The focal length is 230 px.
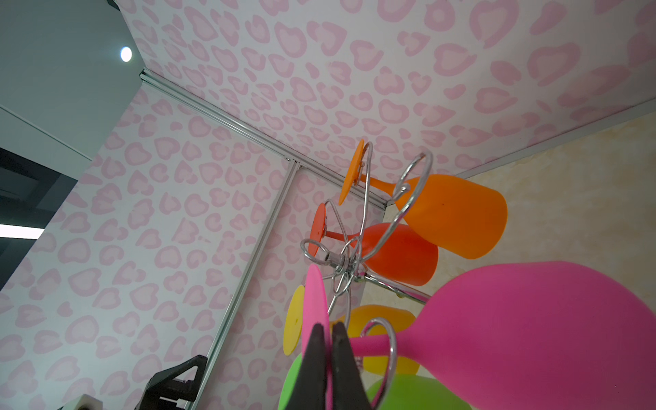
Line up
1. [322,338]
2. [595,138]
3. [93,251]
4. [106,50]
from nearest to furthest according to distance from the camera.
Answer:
[322,338] < [595,138] < [93,251] < [106,50]

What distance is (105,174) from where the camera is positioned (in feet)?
2.282

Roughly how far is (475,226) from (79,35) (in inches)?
98.26

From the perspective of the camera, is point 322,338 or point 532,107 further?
point 532,107

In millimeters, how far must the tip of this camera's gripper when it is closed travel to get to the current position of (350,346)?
18

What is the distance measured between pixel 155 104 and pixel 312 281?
0.927 meters

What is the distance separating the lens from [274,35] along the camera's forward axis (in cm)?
48.5

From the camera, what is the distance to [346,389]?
0.203 ft

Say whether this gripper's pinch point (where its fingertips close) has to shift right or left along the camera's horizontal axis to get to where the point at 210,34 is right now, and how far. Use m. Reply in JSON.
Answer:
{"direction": "left", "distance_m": 0.274}

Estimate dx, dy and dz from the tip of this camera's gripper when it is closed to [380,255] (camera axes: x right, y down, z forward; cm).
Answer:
(7.6, 1.4, 22.3)

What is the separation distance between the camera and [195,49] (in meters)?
0.603

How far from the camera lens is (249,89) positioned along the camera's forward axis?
664 mm

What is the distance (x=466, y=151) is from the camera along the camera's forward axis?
55.1 cm

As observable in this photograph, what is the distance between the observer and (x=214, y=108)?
0.794 meters

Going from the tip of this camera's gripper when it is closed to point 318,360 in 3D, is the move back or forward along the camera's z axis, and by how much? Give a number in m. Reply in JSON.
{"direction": "back", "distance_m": 0.022}

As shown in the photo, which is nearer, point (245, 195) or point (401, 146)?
point (401, 146)

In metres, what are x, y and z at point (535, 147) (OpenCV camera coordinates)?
(0.413, -0.109, 0.452)

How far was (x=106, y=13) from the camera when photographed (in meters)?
1.638

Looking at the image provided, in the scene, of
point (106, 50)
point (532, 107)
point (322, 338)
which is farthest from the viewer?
point (106, 50)

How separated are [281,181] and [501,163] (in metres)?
0.655

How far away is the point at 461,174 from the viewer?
60.7 cm

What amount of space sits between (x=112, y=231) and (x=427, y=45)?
914 mm

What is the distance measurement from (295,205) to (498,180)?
0.612 m

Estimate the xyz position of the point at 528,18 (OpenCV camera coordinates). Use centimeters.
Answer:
(27.2, -23.7, 30.8)

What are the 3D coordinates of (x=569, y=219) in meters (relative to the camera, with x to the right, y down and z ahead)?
(0.367, 0.018, 0.345)

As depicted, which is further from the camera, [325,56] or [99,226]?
[99,226]

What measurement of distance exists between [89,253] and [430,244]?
2.910 feet
